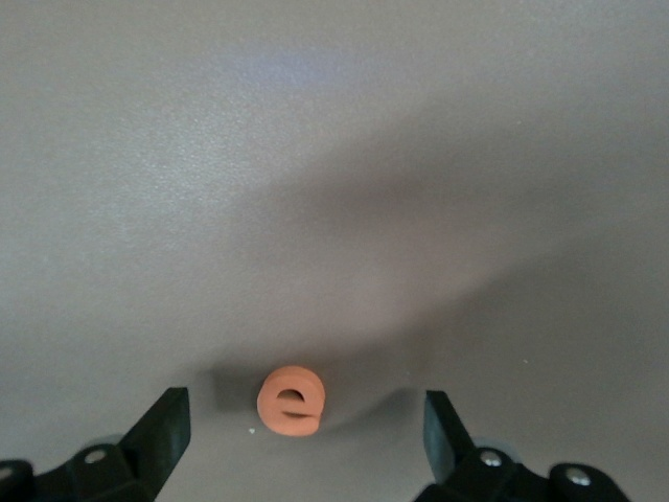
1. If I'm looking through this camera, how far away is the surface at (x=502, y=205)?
14.5 centimetres
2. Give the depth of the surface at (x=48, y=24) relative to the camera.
14.1 centimetres
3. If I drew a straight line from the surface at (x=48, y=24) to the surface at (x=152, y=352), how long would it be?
12.5 centimetres
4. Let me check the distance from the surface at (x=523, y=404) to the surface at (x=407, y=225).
8.6 centimetres
